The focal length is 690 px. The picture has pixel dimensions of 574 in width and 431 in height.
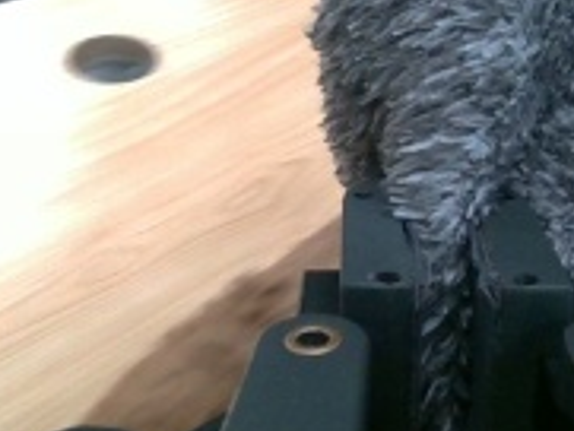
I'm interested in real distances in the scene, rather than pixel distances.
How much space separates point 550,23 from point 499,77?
2.3cm

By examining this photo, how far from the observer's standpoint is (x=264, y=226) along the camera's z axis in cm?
33.6

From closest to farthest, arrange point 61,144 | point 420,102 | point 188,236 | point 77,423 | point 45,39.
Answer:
point 420,102
point 77,423
point 188,236
point 61,144
point 45,39

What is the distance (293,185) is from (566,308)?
0.28 m

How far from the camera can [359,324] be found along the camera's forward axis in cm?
8.4

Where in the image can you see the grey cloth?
(505, 137)

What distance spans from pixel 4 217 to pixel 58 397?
10.0 cm

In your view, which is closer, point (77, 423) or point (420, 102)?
point (420, 102)

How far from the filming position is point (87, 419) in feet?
0.86

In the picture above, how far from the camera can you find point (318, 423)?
2.49 inches

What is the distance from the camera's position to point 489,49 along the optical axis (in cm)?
10.8

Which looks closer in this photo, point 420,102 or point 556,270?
point 556,270

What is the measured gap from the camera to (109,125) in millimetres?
381

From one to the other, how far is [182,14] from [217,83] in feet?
0.26

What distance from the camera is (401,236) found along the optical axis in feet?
0.31

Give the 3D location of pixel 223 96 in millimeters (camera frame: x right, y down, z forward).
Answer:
(-35, -68, 406)

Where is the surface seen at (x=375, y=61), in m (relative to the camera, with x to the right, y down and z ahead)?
(0.015, -0.026, 0.117)

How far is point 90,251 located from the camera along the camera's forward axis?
31.8 centimetres
